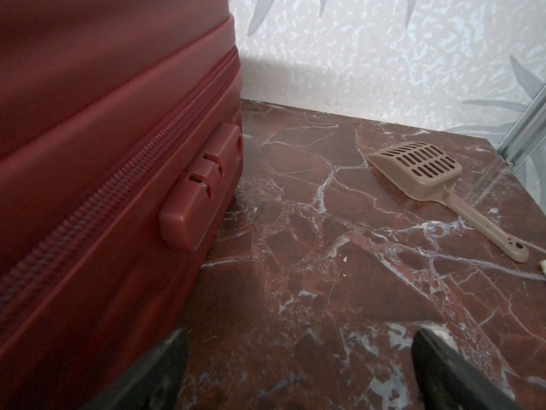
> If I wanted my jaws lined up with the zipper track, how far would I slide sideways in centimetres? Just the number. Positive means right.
-7.4
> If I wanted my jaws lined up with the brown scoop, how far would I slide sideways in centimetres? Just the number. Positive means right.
14.8
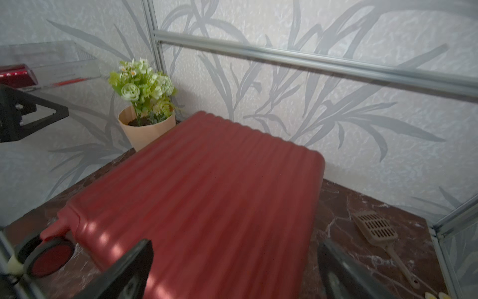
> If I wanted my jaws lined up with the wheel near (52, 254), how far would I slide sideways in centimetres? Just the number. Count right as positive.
-28.1
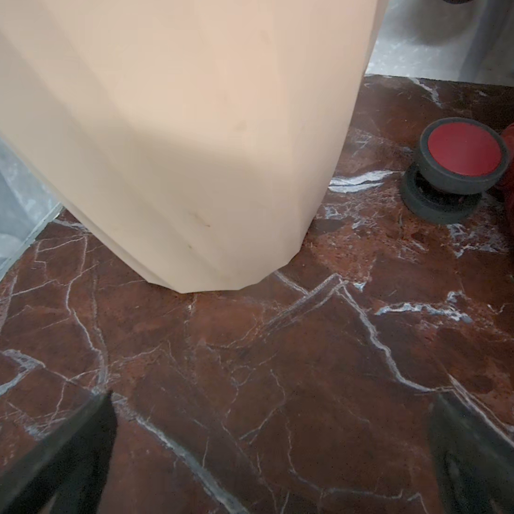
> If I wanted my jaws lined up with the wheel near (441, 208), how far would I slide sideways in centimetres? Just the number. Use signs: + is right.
12.2
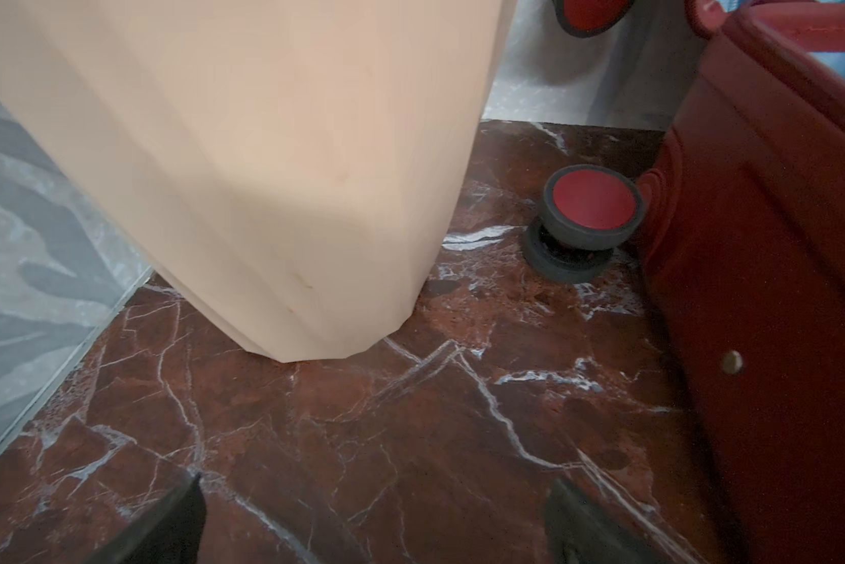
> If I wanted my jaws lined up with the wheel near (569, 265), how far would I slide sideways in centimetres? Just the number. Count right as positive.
12.7
